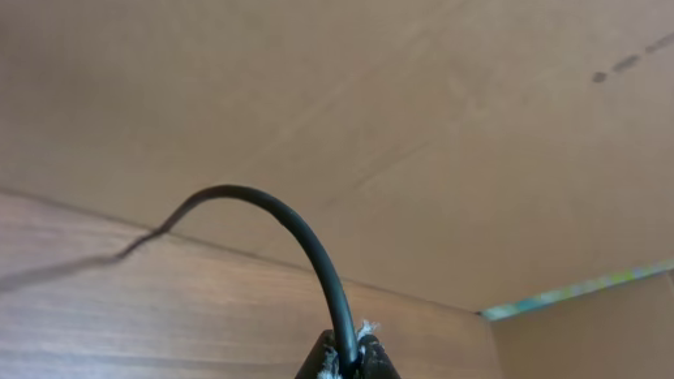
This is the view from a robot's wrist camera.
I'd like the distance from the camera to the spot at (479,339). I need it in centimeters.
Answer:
Maybe 102.5cm.
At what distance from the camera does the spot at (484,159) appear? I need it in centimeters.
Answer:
Maybe 50.5cm.
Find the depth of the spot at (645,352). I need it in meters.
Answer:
It's roughly 0.831m from the lens.
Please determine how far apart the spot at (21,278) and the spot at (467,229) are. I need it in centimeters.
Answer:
Roughly 57.8cm in a straight line.
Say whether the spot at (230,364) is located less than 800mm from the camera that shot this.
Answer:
Yes
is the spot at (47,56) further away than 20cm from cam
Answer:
Yes
